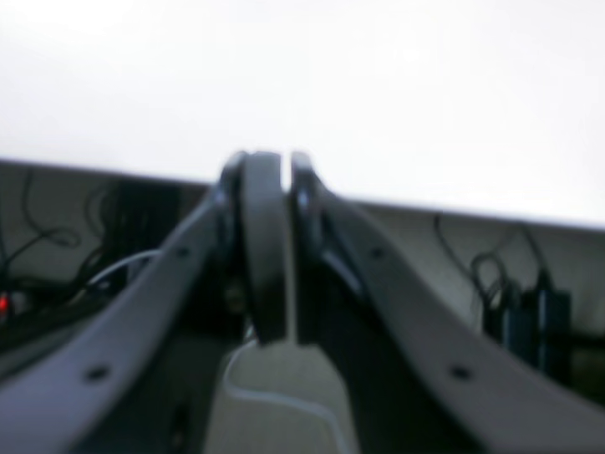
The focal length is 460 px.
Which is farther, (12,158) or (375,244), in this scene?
(12,158)

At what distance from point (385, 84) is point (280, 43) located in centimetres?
4.4

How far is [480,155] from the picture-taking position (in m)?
0.186

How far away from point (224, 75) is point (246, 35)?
0.018 metres

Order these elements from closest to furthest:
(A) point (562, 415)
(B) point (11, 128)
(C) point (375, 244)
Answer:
(A) point (562, 415), (C) point (375, 244), (B) point (11, 128)

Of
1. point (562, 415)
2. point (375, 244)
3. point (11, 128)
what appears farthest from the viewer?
point (11, 128)

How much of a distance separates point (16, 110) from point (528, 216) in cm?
19.9

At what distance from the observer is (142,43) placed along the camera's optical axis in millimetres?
167

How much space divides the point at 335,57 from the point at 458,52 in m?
0.051

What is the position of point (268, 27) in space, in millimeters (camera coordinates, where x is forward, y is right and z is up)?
(175, -13, 77)

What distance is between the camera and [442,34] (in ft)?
0.610

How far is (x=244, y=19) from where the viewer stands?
0.174 metres

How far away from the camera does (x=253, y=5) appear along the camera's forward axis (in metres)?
0.174

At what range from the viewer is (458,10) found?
0.187 metres

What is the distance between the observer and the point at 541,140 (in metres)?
0.191

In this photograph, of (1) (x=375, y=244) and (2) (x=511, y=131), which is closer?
(1) (x=375, y=244)

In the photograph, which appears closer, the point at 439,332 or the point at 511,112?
the point at 439,332

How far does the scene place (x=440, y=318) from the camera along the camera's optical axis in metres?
0.069

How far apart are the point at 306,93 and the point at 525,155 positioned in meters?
0.093

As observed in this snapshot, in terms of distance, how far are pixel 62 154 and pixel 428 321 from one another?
0.146 metres

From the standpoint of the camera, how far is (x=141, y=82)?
16.7 centimetres

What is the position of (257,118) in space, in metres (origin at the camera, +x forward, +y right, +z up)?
(0.172, -0.017, 0.041)

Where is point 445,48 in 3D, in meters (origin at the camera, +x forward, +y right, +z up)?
(0.186, 0.058, 0.072)
